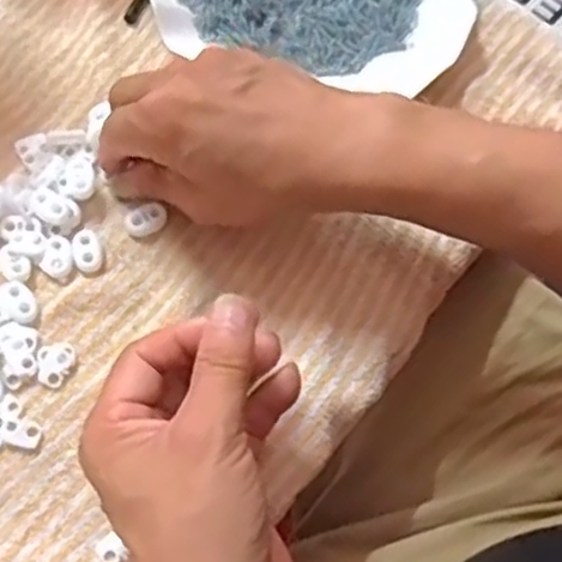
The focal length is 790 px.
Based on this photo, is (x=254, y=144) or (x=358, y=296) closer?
(x=254, y=144)

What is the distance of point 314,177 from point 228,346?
0.091 meters

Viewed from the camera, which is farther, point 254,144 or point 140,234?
point 140,234

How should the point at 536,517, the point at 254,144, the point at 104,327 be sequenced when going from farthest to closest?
1. the point at 536,517
2. the point at 104,327
3. the point at 254,144

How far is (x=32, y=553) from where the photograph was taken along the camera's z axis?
333 mm

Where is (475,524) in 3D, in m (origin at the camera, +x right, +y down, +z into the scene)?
(0.099, 0.127, 0.428)

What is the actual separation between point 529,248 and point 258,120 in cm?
13.2

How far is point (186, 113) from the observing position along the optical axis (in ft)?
1.116

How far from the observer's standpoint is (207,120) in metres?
0.342

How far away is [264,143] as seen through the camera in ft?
1.140

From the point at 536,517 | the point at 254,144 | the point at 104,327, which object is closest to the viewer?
the point at 254,144

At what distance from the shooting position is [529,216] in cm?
35.8

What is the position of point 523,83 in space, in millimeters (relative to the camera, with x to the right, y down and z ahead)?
(142, -118, 505)

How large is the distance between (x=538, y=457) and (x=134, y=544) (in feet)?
0.826

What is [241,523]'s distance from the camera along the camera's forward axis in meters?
0.269

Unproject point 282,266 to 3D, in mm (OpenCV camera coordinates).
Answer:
(-1, -7, 413)

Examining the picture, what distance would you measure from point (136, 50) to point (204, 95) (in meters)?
0.135

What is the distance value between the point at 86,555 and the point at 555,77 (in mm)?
383

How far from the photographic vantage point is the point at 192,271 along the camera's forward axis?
1.310ft

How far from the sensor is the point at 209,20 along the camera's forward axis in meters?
0.454

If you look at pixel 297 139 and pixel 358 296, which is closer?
pixel 297 139

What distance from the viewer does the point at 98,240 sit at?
1.302 ft

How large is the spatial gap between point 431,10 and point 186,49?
0.147 m
